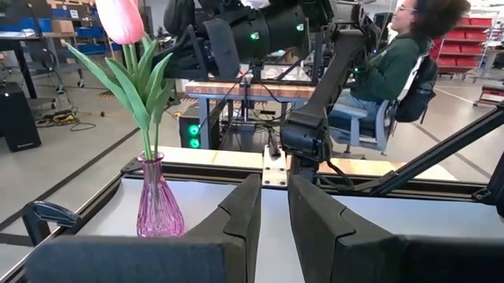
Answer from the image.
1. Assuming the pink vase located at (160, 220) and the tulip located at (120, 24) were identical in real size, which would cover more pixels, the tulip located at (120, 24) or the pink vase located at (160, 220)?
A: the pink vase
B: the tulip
B
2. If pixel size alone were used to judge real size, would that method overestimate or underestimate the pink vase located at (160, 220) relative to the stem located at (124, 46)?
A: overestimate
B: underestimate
B
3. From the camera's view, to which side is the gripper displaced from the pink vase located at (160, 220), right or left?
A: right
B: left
A
